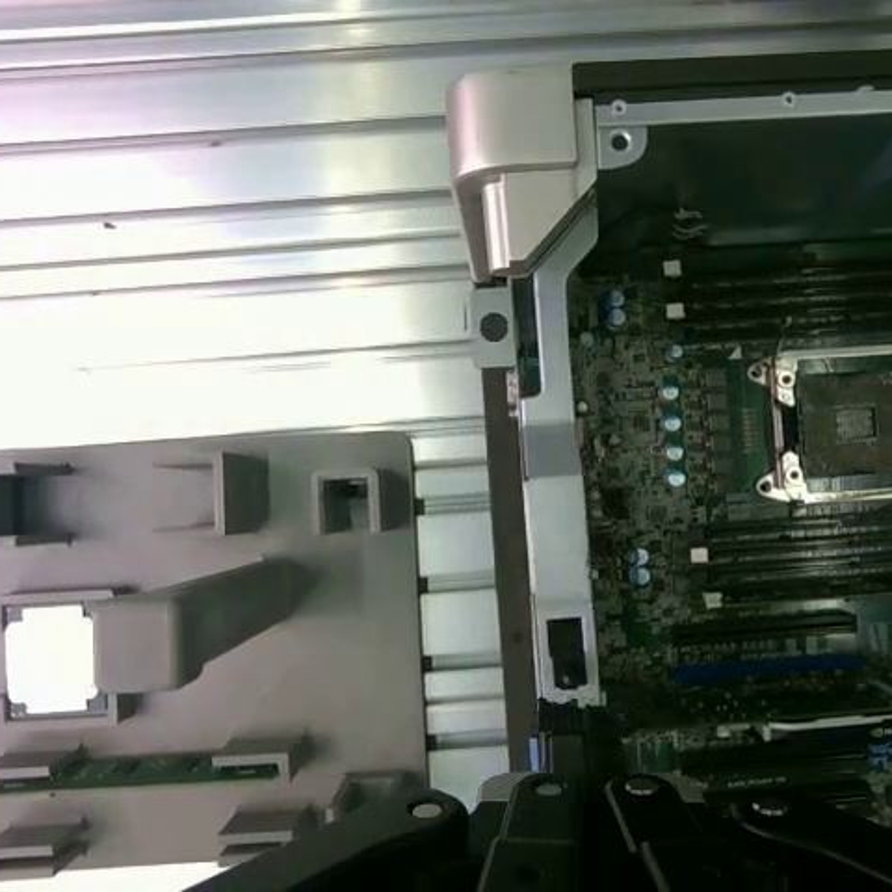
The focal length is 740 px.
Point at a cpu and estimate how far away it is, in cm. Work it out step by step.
Location: (49, 656)
Endpoints: (44, 606), (54, 713)
Size in the image = sqrt((54 - 44)**2 + (713 - 606)**2) = 107 px
Real size ~ 5.1 cm
Depth = focal length * real size / size in the image = 740 * 5.1 / 107 = 35.3 cm
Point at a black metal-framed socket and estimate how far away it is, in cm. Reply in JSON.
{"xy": [855, 422], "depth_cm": 35.9}
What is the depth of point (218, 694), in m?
0.36
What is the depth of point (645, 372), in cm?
36.1
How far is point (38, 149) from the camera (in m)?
0.38
